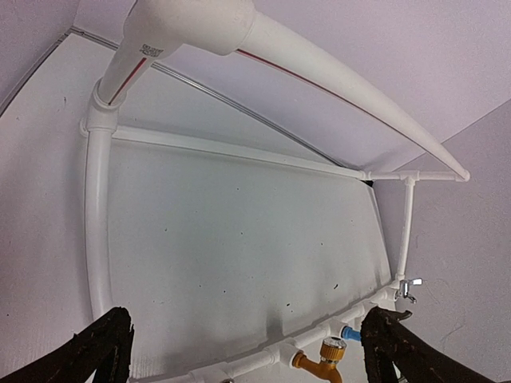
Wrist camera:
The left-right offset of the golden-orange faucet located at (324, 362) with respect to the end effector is 11.6 centimeters right.
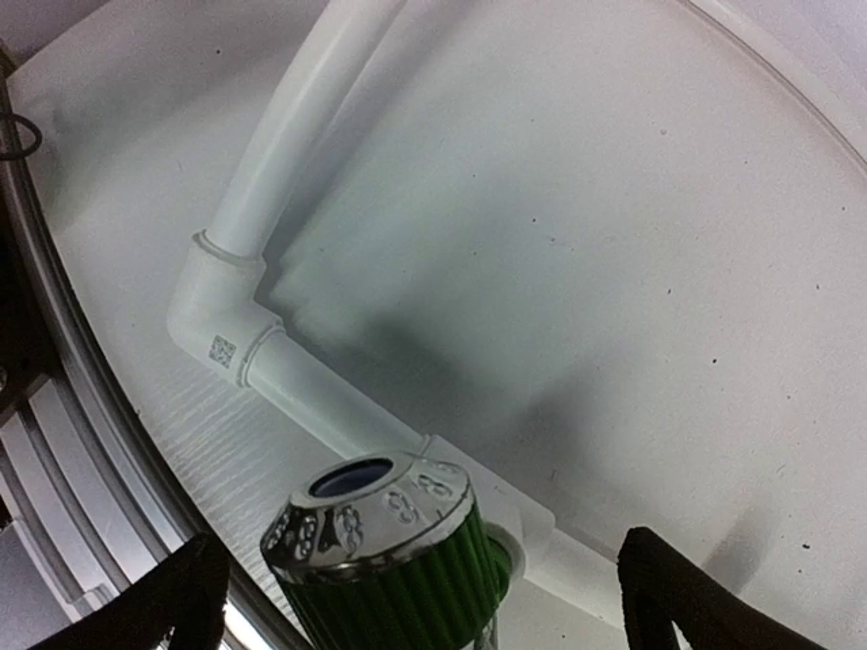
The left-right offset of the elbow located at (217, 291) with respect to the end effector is 8.0 centimeters left.
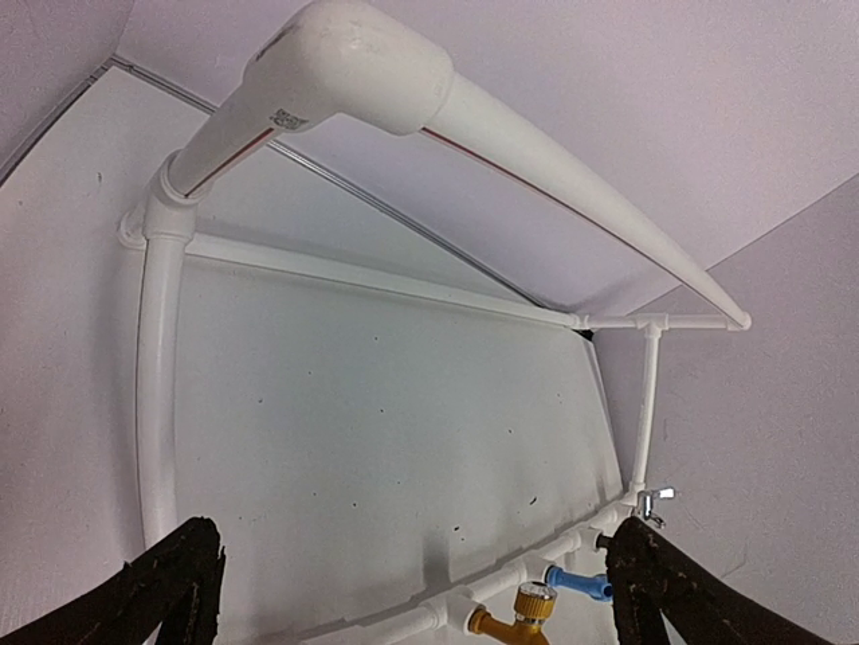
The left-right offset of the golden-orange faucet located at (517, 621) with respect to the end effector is 9.3 centimeters right.
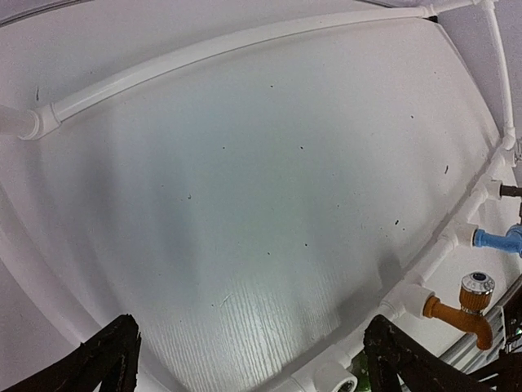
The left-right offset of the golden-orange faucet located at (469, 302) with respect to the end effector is 21.9 centimeters right.
